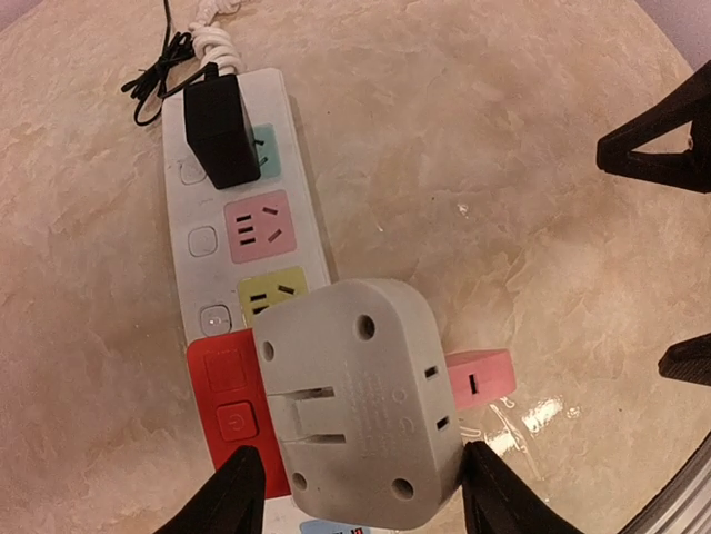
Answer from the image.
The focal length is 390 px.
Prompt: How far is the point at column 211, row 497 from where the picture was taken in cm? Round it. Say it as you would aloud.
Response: Seven centimetres

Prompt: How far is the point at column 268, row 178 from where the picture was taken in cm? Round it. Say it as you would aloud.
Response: Twenty centimetres

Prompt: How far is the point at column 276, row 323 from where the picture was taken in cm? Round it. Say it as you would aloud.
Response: Eleven centimetres

